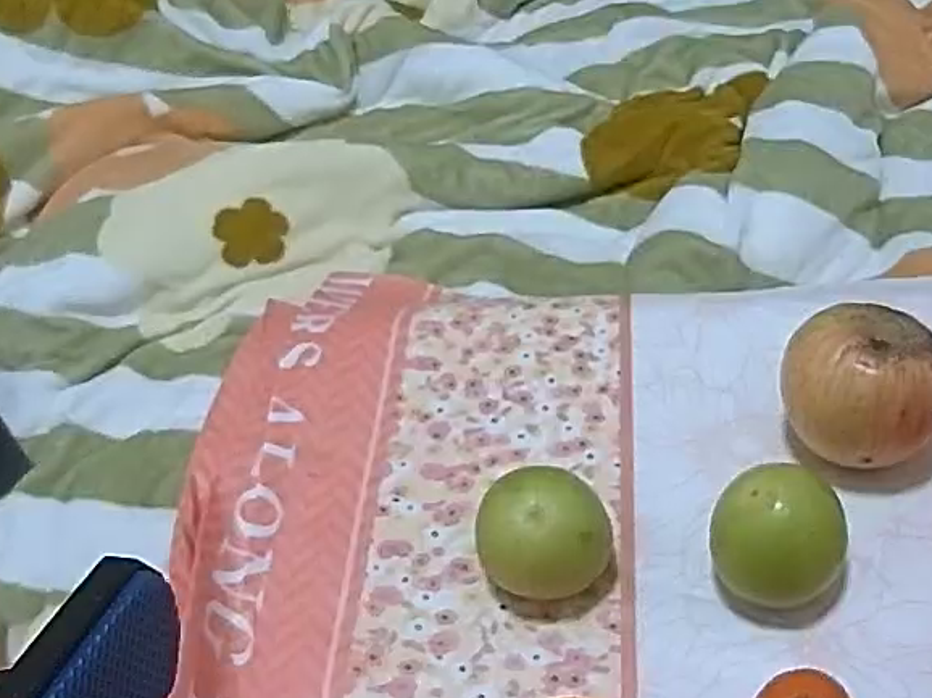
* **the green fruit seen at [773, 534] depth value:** 34.5 centimeters.
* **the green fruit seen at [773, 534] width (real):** 5.0 centimeters.
